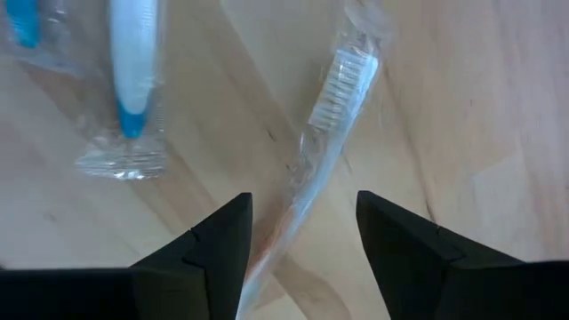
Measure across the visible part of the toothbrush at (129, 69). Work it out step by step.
Real size ≈ 1.4 cm
Edge pixels: (113, 69), (154, 69)
Size in pixels = 154 - 113 = 41 px
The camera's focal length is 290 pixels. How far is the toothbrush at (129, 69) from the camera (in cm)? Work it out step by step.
Distance from the camera = focal length · real size / size in pixels = 290 · 1.4 / 41 = 9.9 cm
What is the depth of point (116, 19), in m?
0.099
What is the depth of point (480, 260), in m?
0.060
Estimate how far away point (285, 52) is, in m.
0.112
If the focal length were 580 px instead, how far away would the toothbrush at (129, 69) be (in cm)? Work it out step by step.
Distance from the camera = focal length · real size / size in pixels = 580 · 1.4 / 41 = 19.8 cm
